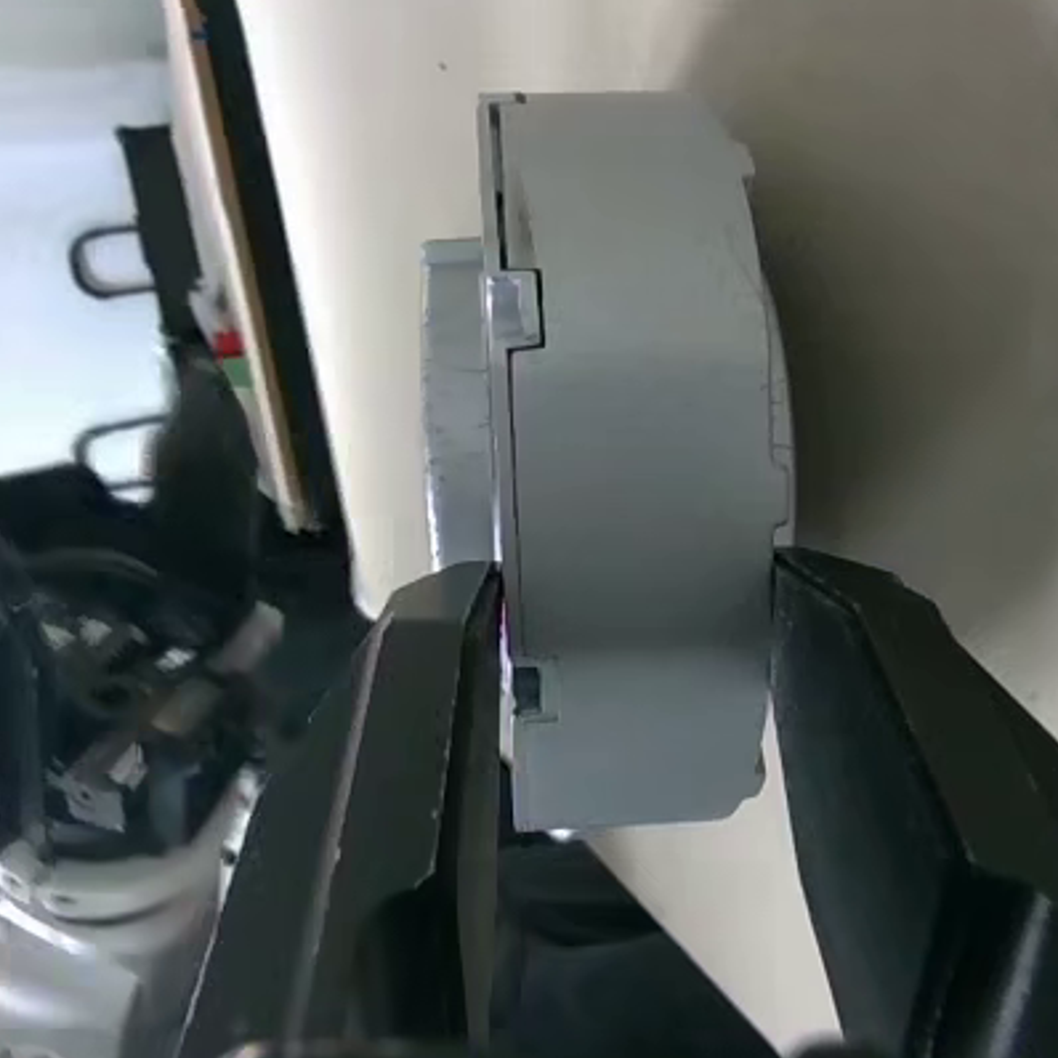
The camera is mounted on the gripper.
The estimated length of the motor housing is 7.7 centimeters.
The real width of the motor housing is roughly 3.6 centimeters.
